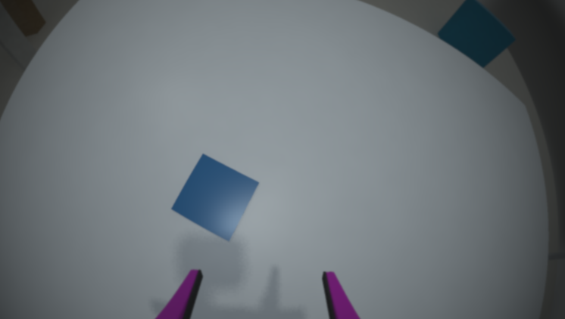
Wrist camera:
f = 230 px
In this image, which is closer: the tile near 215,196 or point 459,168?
The tile near 215,196.
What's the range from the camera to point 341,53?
300 millimetres.
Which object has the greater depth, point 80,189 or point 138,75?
Point 138,75.
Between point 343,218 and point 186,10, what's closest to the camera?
Point 343,218.
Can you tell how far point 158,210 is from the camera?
193 millimetres.
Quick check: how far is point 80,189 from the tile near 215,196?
162 millimetres.
